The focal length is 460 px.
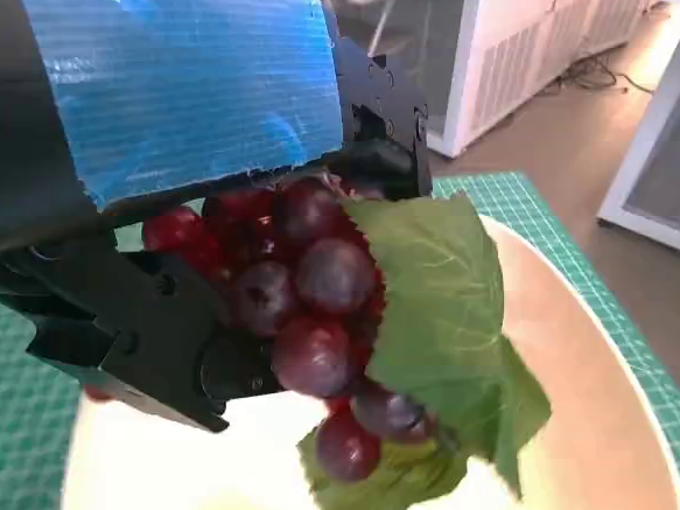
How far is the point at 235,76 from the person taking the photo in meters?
0.07

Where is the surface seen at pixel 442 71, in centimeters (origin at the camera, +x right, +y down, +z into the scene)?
(38.5, -68.7, 170.5)

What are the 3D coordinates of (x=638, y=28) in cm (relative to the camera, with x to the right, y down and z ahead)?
(221.4, -167.9, 332.7)

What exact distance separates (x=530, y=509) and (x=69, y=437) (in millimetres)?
238

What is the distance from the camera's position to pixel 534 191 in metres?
0.40

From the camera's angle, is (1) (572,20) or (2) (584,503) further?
(1) (572,20)

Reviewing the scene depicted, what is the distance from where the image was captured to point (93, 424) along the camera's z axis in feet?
0.61

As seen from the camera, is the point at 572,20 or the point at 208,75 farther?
the point at 572,20

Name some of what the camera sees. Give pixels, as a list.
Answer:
- grapes (308, 312)
- green leaf (442, 325)

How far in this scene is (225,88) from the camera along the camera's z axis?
0.06 m

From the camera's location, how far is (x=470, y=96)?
1786 millimetres

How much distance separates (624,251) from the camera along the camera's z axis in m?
1.61

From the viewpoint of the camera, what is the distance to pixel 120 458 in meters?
0.19

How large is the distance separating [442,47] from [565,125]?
1.00 metres

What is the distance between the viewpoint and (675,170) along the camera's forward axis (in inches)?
56.88

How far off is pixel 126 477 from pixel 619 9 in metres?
3.52

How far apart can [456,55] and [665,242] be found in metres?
0.99

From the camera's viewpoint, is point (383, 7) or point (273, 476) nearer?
point (273, 476)
